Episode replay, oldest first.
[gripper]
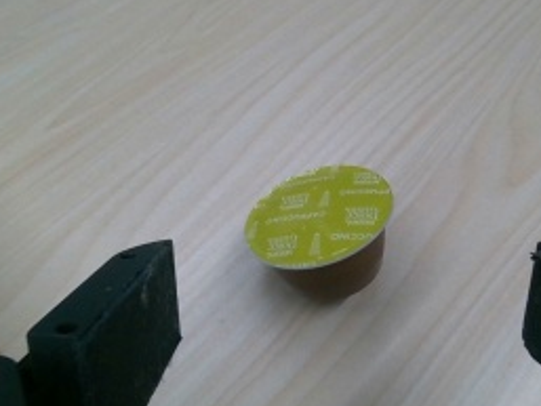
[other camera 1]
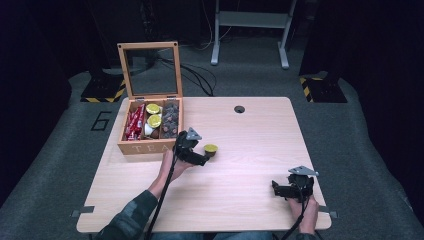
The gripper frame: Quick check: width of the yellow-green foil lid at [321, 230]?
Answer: I'd say 5.3 cm.
